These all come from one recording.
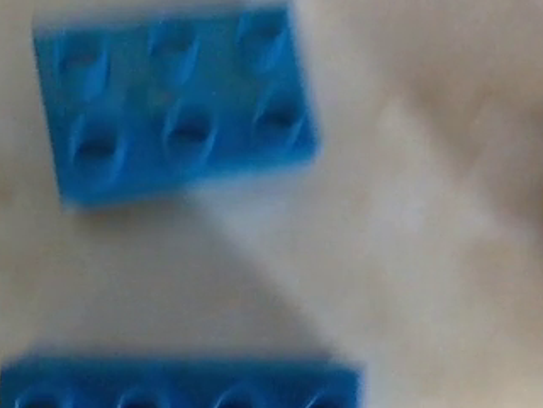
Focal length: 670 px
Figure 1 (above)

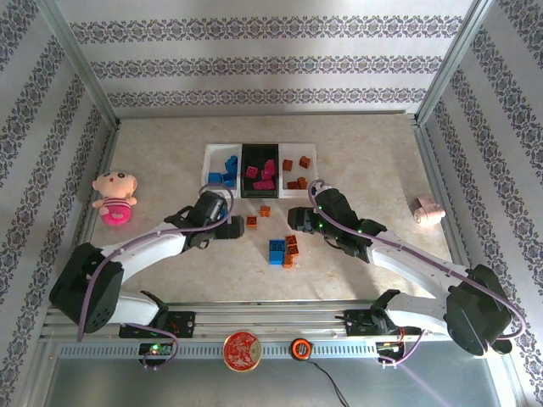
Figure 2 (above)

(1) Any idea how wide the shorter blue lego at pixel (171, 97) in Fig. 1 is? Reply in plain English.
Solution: It's about 1.2 inches across.
